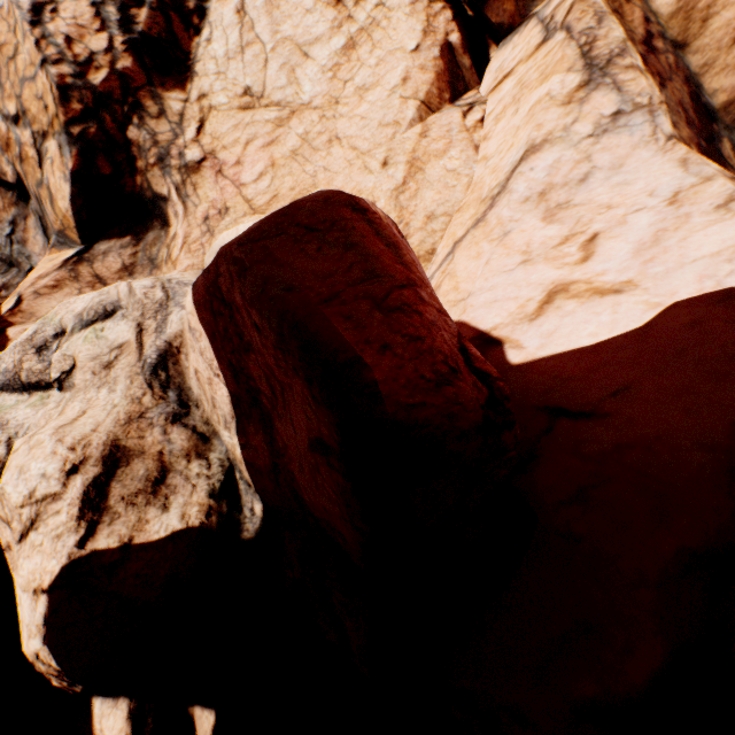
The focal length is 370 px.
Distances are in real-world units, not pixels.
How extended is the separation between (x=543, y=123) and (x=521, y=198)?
6.48 feet

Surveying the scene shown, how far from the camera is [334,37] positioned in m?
13.0

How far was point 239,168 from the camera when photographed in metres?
12.1

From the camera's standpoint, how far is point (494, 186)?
8.57m

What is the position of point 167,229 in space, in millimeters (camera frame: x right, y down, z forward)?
(-7455, -5148, 13672)

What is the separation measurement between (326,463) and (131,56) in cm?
1729

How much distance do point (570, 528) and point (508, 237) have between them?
5.84 m

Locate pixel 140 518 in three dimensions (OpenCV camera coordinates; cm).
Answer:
(-271, 180, 439)

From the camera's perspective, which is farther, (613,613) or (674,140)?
(674,140)

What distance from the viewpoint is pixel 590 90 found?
7988mm

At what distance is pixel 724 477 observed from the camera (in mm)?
2883

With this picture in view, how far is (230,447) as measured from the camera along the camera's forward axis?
4.90 meters

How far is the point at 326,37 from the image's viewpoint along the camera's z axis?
13.1 meters

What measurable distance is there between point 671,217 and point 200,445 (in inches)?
294

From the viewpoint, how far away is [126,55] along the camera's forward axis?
41.9ft

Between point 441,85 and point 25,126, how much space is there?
1465 centimetres

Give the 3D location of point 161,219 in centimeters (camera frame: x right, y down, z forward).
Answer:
(-764, -547, 1362)

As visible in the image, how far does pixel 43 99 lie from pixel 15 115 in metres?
1.81

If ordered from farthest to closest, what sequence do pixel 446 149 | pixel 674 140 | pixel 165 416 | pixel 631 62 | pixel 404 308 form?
pixel 446 149 > pixel 631 62 > pixel 674 140 > pixel 165 416 > pixel 404 308

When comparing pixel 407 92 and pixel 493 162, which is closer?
pixel 493 162

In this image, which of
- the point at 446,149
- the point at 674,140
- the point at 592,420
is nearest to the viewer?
the point at 592,420

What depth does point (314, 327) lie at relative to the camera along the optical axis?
237cm
